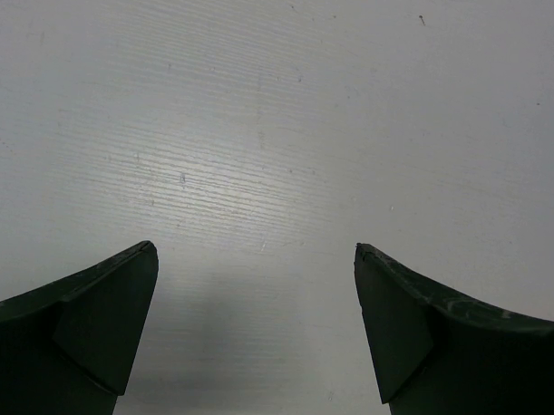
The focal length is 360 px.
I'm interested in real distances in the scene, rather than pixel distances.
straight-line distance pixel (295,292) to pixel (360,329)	2.4 inches
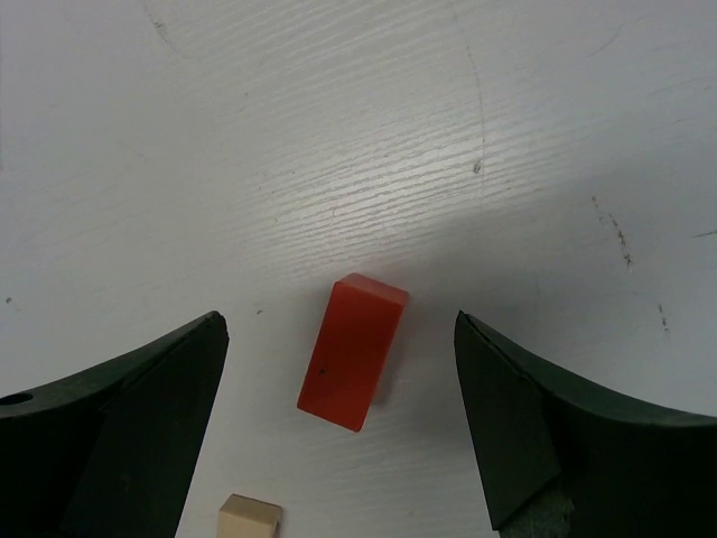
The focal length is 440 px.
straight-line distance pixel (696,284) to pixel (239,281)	8.0 inches
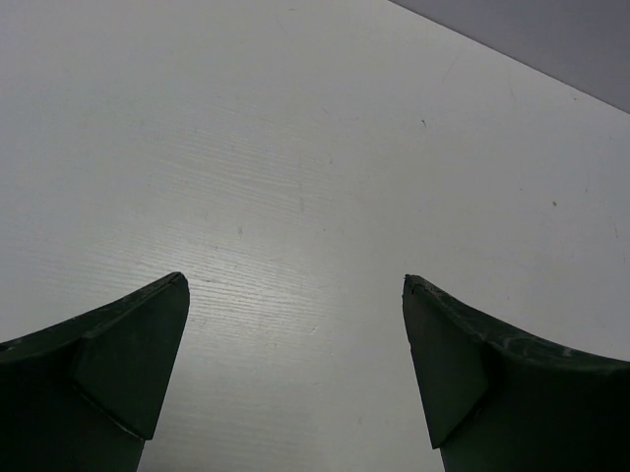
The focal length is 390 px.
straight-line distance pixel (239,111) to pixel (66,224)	7.1 inches
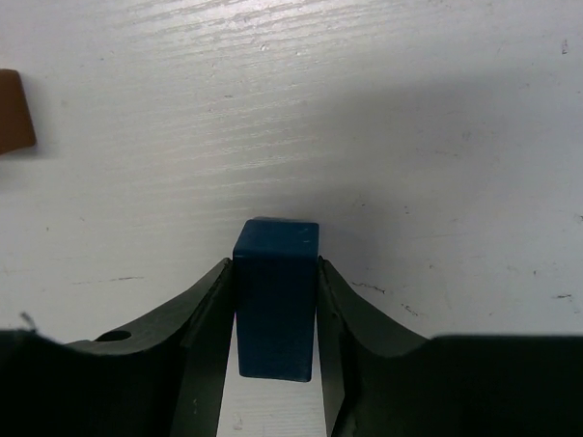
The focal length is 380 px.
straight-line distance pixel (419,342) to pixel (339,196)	3.5 inches
